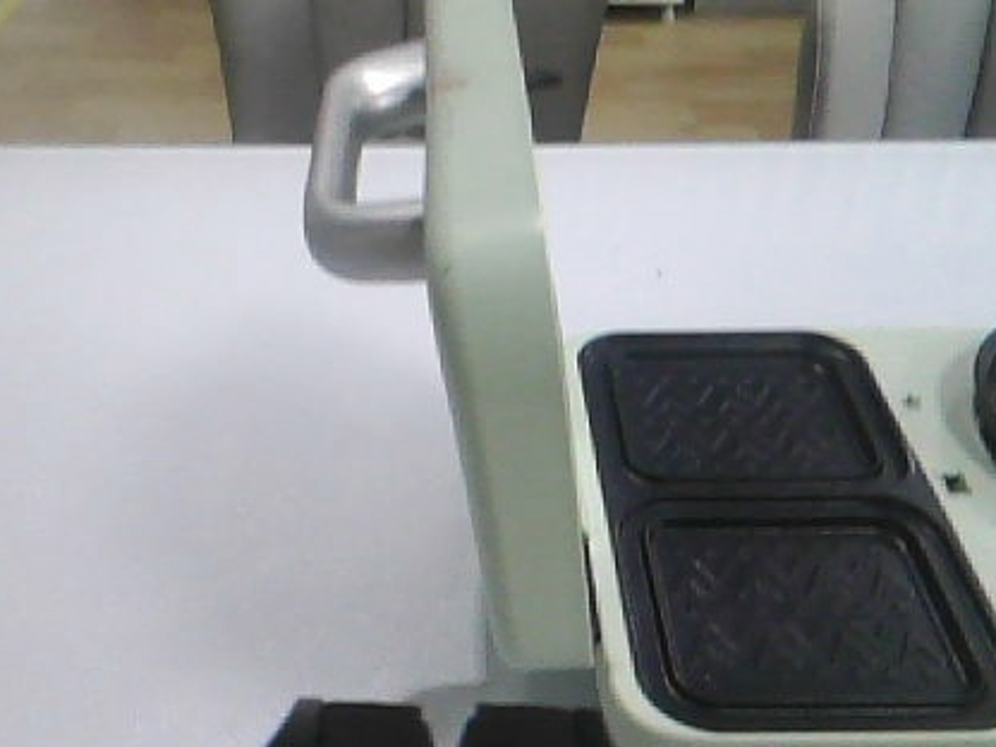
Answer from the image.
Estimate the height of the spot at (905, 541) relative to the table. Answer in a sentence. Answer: Relative to the table, the height of the spot at (905, 541) is 0.057 meters.
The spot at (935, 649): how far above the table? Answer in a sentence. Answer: The spot at (935, 649) is 0.056 meters above the table.
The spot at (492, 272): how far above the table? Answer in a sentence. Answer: Measured up from the table, the spot at (492, 272) is at 0.233 meters.
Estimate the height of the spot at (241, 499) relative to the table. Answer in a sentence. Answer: Relative to the table, the height of the spot at (241, 499) is 0.000 meters.
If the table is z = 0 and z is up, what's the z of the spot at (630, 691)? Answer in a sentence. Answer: The spot at (630, 691) is 0.062 meters above the table.
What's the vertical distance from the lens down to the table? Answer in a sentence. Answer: The lens's height over the table is 0.382 meters.
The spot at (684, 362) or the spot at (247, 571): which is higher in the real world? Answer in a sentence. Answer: The one that's higher is the spot at (684, 362).
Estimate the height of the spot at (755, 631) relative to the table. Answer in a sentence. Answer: The spot at (755, 631) is 0.056 meters above the table.
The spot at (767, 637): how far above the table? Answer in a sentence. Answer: Relative to the table, the height of the spot at (767, 637) is 0.056 meters.
